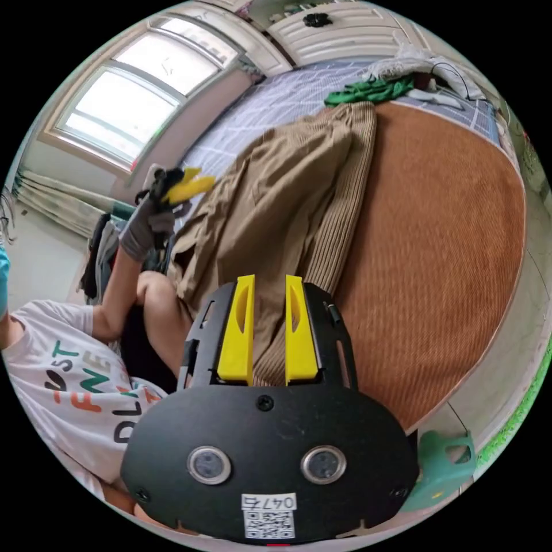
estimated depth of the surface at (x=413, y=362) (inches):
7.8
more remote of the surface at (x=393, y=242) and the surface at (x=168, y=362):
surface at (x=168, y=362)
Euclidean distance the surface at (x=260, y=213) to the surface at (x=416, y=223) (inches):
13.2
